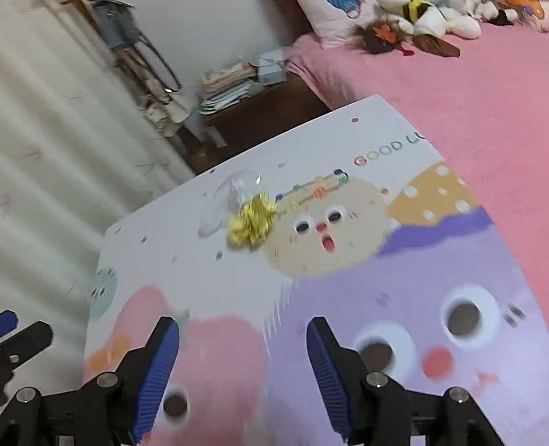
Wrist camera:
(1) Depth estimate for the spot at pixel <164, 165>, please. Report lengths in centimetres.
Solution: That's 109.4 centimetres.
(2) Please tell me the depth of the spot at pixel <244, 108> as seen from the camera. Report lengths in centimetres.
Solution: 116.4 centimetres, roughly.
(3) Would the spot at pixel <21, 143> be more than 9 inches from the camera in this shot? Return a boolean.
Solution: True
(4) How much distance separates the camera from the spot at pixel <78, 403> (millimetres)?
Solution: Close to 54 millimetres.
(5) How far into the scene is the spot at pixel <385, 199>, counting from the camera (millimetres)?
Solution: 376 millimetres or so.
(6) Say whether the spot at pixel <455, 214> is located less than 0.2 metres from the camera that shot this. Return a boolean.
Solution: False
